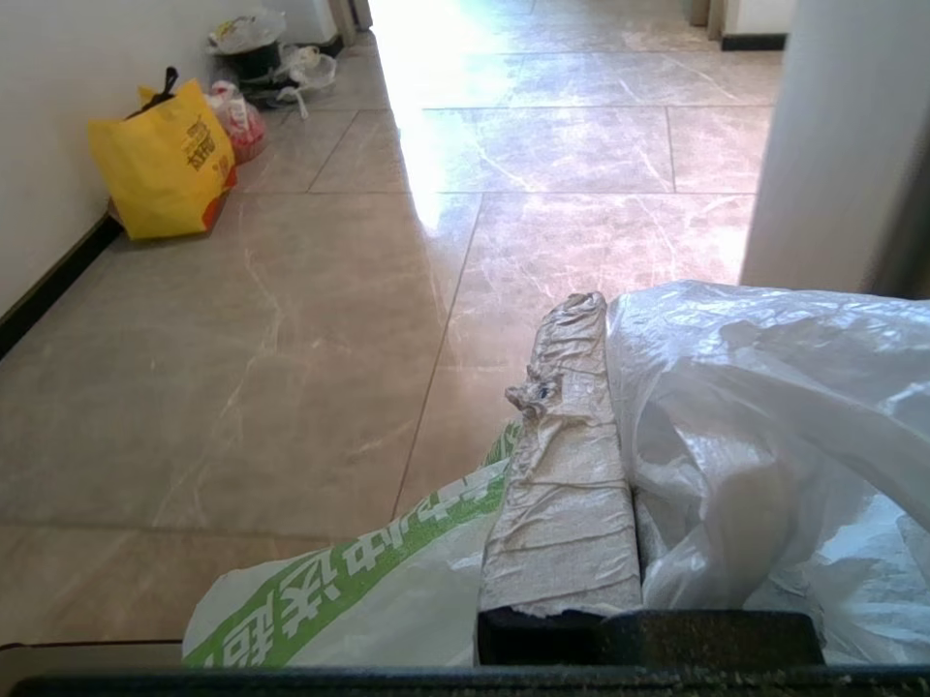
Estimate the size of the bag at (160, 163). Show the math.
Real span ≈ 25.6 cm
Edge pixels: (107, 187), (225, 136)
Span in pixels = √((225 − 107)² + (187 − 136)²) = 129 px
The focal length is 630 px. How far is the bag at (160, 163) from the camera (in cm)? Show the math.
Distance = focal length × real span ÷ span in pixels = 630 × 25.6 ÷ 129 = 125.0 cm
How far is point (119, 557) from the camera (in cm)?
80.2
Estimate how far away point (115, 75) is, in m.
1.317
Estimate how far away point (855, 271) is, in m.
0.238
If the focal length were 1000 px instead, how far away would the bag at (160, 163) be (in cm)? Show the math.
Distance = focal length × real span ÷ span in pixels = 1000 × 25.6 ÷ 129 = 198.4 cm
